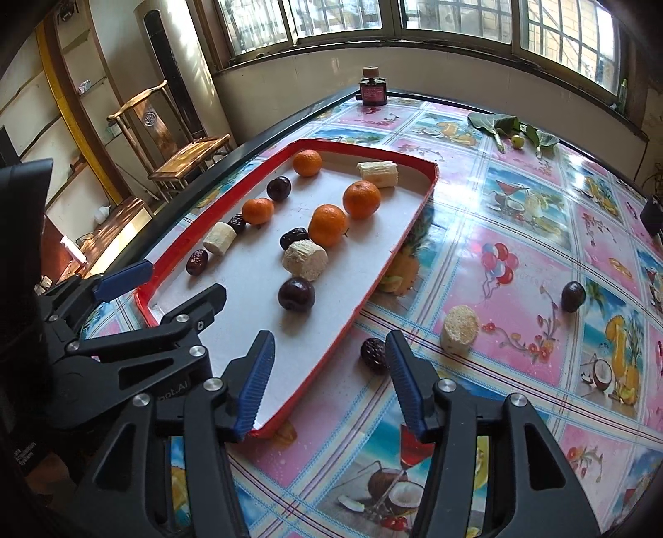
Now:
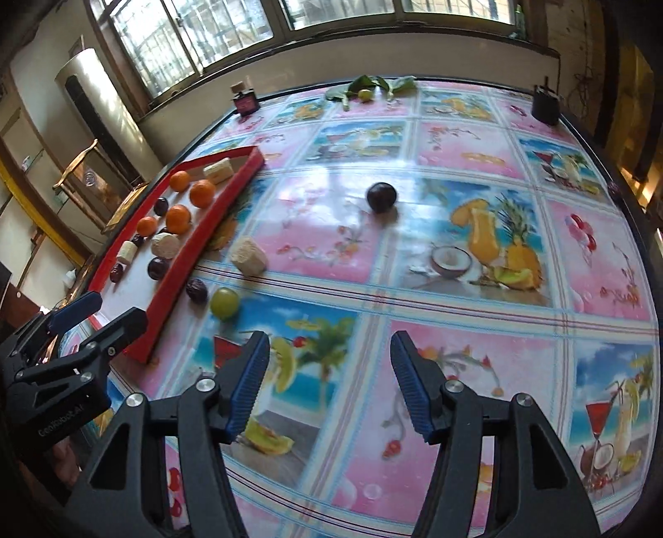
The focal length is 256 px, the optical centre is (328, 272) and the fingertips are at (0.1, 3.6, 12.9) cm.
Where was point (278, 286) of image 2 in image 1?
[485, 375]
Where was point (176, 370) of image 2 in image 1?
[334, 456]
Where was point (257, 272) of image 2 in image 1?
[465, 351]
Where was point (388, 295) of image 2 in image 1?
[568, 401]
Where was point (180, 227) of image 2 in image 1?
[330, 238]
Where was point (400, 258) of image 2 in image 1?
[578, 365]
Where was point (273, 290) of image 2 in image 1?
[480, 378]
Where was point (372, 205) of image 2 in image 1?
[564, 302]
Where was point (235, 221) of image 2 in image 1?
[414, 259]
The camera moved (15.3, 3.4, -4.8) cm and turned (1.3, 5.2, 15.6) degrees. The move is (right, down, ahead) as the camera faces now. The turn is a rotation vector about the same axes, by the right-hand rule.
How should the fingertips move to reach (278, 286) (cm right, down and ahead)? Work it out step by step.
Same point in image 1: (485, 375)
Lens distortion: too large to triangulate
Depth by eye ≈ 20.1 cm
Right of the camera = (x − centre x) × depth / focal length = (278 − 328) × 20.1 / 256 = -3.9 cm
Down from the camera = (y − centre y) × depth / focal length = (286 − 272) × 20.1 / 256 = 1.1 cm
Offset = (right, down, depth) − fingertips = (-3.9, 1.1, 20.1) − (0.1, 3.6, 12.9) = (-4.0, -2.5, 7.2) cm
Would closing now pinch that exact spot? no
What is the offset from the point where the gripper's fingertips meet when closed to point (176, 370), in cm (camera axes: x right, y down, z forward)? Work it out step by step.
Same point in image 1: (334, 456)
Lens distortion: too large to triangulate
Depth by eye ≈ 17.8 cm
Right of the camera ≈ -13.0 cm
Down from the camera ≈ 8.3 cm
Offset = (right, down, depth) − fingertips = (-13.0, 8.3, 17.8) − (0.1, 3.6, 12.9) = (-13.1, 4.7, 4.9) cm
Would closing now pinch that exact spot? no
